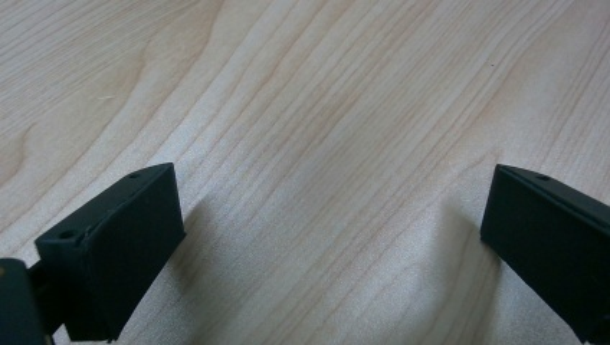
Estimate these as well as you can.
farther one between point x=275, y=28 and point x=548, y=184:
point x=275, y=28
camera-to-point x=476, y=28 distance (m):
0.132
more distant: point x=581, y=46 or point x=334, y=270:
point x=581, y=46
